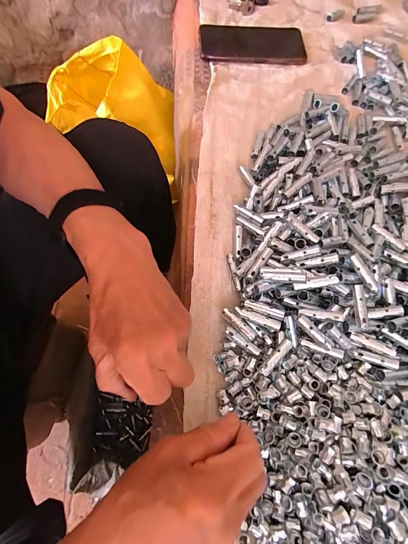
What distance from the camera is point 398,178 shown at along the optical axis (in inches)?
14.75

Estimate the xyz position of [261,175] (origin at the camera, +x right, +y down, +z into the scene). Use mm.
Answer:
(74, -124, 376)

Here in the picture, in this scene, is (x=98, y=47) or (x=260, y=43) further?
(x=98, y=47)

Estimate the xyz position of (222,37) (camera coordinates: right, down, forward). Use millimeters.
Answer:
(30, -377, 473)

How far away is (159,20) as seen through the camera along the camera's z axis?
2.225ft

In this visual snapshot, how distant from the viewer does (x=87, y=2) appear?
0.644m

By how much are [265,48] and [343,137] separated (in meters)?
0.206

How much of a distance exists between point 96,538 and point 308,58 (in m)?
0.624

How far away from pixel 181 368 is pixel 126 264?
9.4 cm

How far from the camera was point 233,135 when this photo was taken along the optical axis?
0.375 metres

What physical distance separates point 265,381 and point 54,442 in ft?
2.198

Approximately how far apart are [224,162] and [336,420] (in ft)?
0.969

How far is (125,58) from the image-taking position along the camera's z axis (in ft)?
1.668

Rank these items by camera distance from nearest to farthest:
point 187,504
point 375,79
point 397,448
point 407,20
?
1. point 187,504
2. point 397,448
3. point 375,79
4. point 407,20

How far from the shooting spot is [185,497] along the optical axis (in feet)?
0.581

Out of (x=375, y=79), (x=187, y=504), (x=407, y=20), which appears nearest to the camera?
(x=187, y=504)

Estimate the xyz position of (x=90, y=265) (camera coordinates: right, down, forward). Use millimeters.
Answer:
(-91, -5, 235)

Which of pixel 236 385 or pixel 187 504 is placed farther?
pixel 236 385

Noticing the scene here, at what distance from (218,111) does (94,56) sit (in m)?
0.337

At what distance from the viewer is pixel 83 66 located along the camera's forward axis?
0.566 m

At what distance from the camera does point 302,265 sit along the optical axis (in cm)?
30.3

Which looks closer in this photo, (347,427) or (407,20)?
(347,427)

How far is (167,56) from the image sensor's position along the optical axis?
0.744 meters
